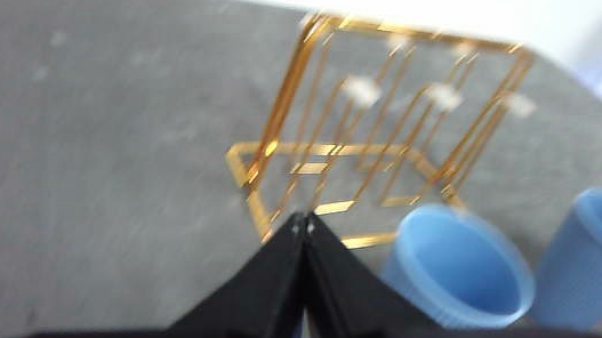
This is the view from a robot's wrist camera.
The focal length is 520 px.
The fingertips would draw level with the ribbed blue cup at (600, 258) after a forward move of two hundred twenty-two millimetres.
In the left-right direction, the ribbed blue cup at (600, 258) is displaced from the claw by two hundred twenty-six millimetres right.
In the camera picture, the vertical way to aim at the ribbed blue cup at (600, 258) is down.
